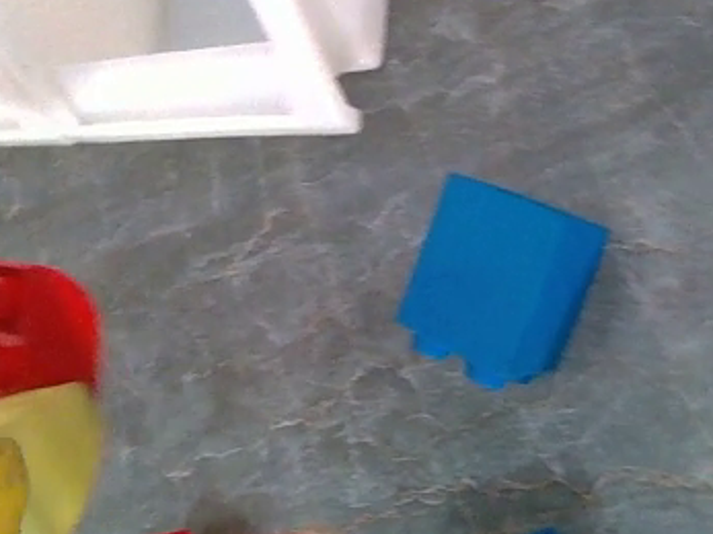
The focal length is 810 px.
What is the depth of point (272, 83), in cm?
21.4
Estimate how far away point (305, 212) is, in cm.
25.2
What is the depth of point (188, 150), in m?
0.284
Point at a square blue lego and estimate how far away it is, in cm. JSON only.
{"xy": [506, 270], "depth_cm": 17.9}
